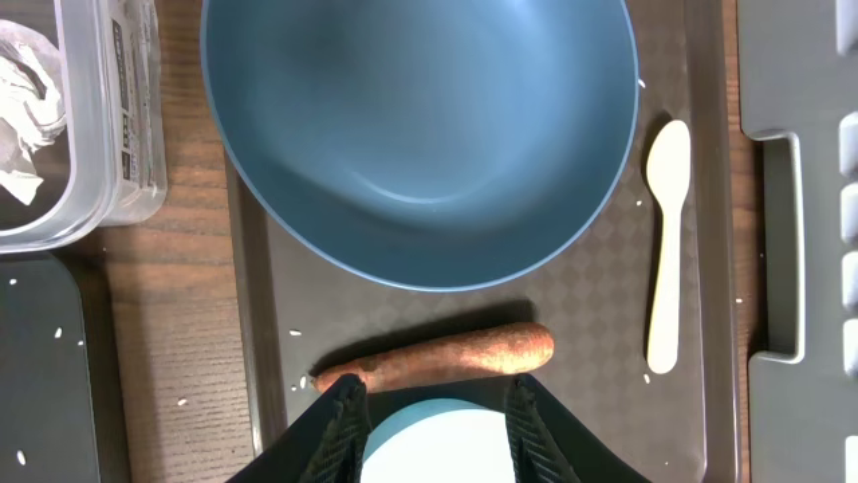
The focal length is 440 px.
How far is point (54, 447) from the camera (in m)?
0.197
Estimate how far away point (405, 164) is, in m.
0.237
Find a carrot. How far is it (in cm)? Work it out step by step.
Location: (507, 349)
Edges: (316, 387), (552, 341)
Apparent size = √((552 - 316)² + (387 - 341)²) = 240 px
Actual size ≈ 12.7 cm
Distance from the camera = focal length · actual size / apparent size = 440 · 12.7 / 240 = 23.3 cm
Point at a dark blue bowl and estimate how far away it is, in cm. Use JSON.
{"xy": [424, 118], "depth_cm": 23.9}
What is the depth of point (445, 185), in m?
0.243
